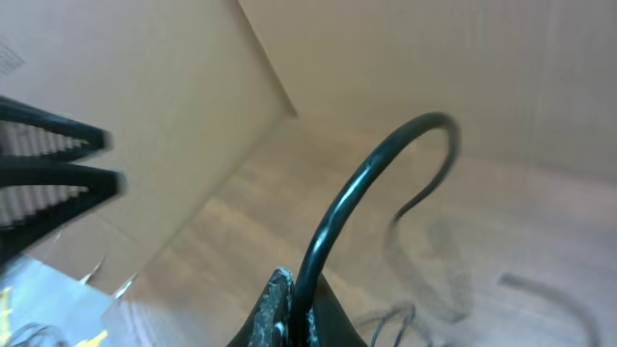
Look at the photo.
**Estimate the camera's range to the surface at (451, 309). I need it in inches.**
19.3 in

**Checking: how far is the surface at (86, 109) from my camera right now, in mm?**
705 mm

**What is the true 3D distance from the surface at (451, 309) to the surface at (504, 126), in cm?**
34.8 cm

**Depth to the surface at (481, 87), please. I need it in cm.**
55.2 cm

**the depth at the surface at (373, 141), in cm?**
81.4 cm

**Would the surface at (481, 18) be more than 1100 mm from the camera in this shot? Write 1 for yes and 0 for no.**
0

